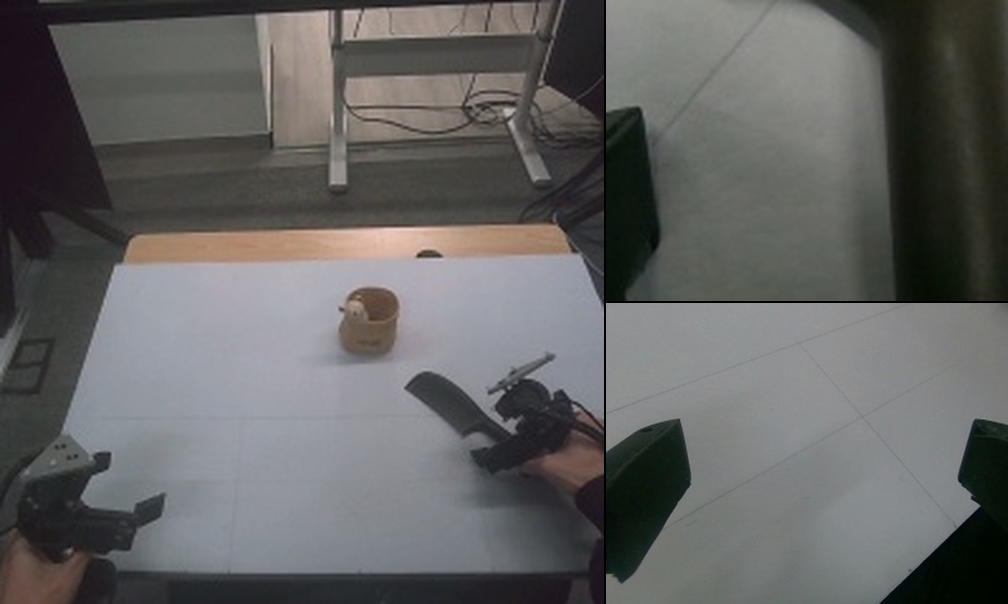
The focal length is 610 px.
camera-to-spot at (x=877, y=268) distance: 3.8in
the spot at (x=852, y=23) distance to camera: 3.8in
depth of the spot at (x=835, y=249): 3.9in
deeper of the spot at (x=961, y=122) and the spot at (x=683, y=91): The spot at (x=683, y=91)
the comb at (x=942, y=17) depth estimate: 3.2in
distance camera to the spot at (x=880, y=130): 3.8in
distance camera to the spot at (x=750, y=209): 3.9in
